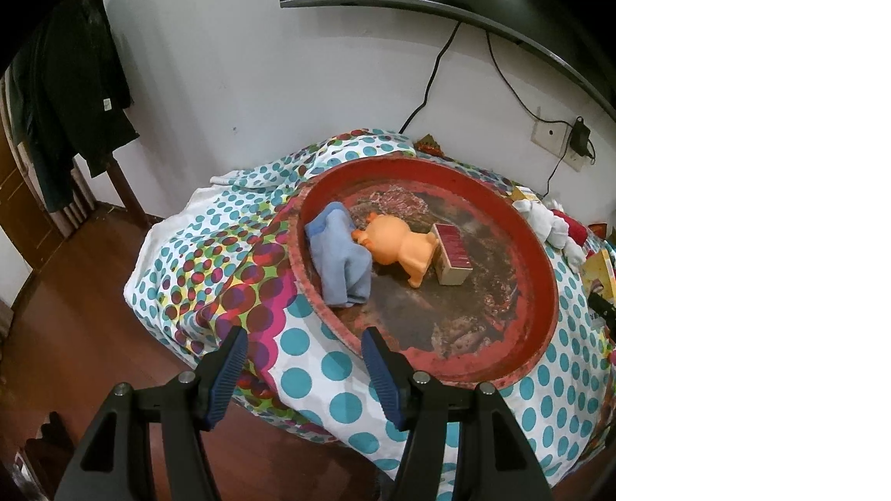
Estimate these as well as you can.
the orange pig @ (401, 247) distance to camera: 20.5 centimeters
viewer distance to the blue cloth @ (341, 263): 18.0 centimeters
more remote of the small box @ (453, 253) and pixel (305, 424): pixel (305, 424)
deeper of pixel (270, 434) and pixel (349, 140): pixel (270, 434)
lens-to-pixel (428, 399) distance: 5.9 centimeters
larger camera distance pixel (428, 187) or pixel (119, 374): pixel (119, 374)
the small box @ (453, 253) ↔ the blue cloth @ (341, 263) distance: 12.1 centimeters
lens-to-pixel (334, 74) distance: 40.4 centimeters
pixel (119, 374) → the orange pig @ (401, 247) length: 117.9 centimeters
